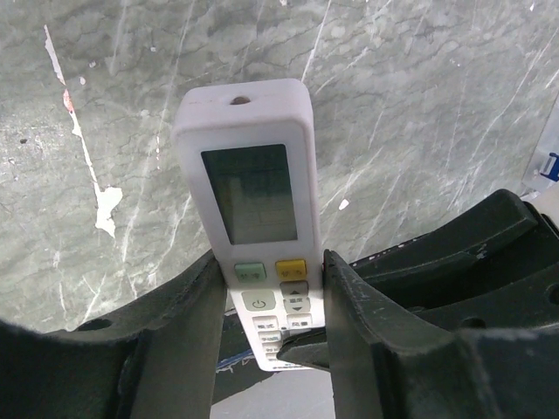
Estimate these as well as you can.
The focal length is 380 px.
Less than 20 centimeters between the lens and the remote control at column 253, row 192? (Y/N)
Answer:
Y
depth of the surface at column 307, row 381
Answer:
43.1 centimeters
Say which is more distant from the camera: the surface at column 307, row 145 or the surface at column 549, row 21.
Answer:
The surface at column 549, row 21
Okay, the surface at column 468, row 99 versus the surface at column 6, row 251: which one's closer to the camera?
Answer:
The surface at column 6, row 251
Tell me the distance between the camera and the surface at column 104, row 94.
Answer:
18.7 centimeters
Could you estimate how far the surface at column 81, row 273 is from the camera?
Answer:
23.3 centimeters
